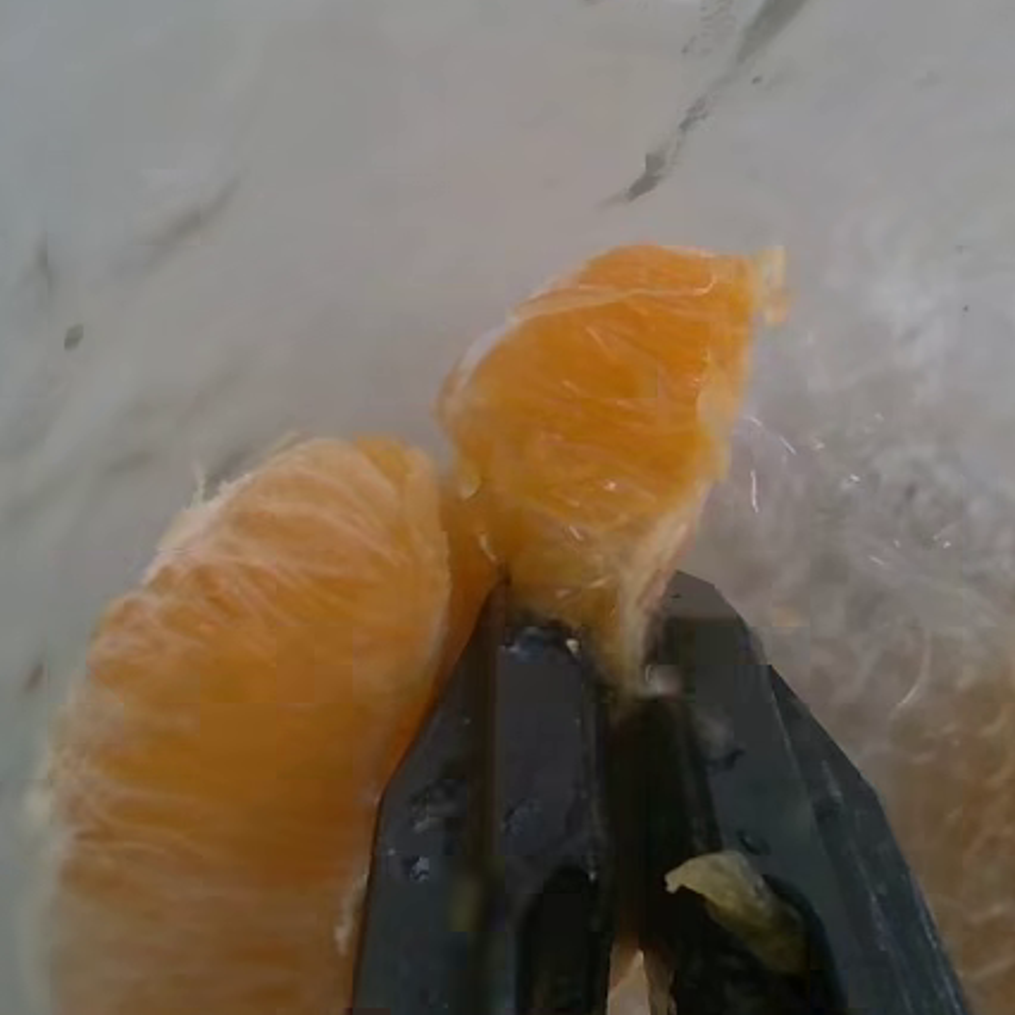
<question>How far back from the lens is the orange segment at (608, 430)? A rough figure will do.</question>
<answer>8 centimetres</answer>
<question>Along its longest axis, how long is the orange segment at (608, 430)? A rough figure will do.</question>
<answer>4 centimetres</answer>
